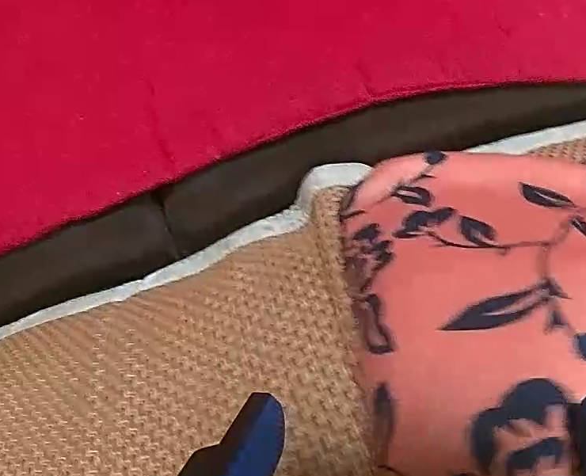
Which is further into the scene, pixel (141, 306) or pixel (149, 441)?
It would be pixel (141, 306).
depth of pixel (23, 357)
358 mm.
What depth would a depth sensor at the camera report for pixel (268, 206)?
Looks like 427 mm.
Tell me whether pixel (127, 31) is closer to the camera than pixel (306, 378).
Nope
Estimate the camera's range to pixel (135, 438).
Approximately 263 mm.
